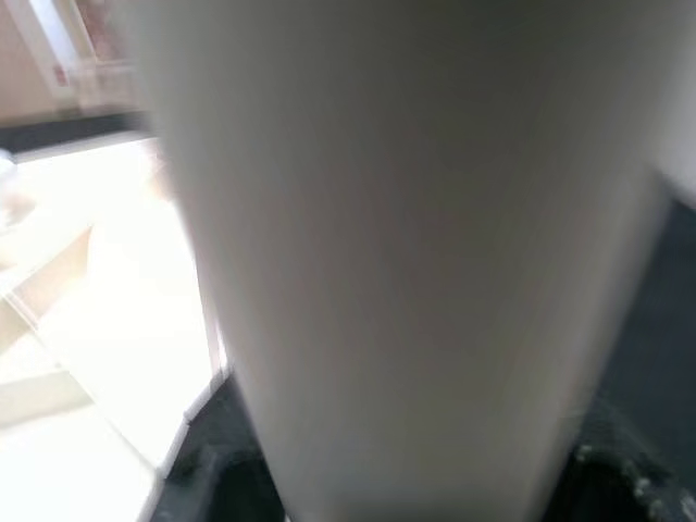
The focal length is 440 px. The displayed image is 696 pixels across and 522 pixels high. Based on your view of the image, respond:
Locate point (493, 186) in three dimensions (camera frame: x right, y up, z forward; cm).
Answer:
(1.3, 0.6, 4.0)

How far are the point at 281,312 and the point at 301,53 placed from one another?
0.088 ft

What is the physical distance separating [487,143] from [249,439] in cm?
5.1

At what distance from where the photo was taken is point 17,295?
0.979 feet

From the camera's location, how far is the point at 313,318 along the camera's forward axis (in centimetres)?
4.8

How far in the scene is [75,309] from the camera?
288mm

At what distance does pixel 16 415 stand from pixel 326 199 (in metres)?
0.27

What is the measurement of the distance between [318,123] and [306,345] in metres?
0.03

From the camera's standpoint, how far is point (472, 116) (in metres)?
0.04

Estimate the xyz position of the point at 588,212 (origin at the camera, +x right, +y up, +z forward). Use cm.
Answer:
(2.4, 0.4, 4.4)

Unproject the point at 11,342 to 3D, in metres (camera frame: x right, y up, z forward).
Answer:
(-0.209, -0.055, 0.269)

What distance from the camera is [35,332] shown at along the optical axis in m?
0.27

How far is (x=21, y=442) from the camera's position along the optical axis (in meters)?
0.21

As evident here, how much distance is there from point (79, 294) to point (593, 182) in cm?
33.3

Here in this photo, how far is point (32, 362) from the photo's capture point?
256 millimetres

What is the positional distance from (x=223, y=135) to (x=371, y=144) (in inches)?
0.54

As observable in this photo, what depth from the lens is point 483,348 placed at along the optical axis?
49mm

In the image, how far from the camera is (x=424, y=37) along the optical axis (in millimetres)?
35
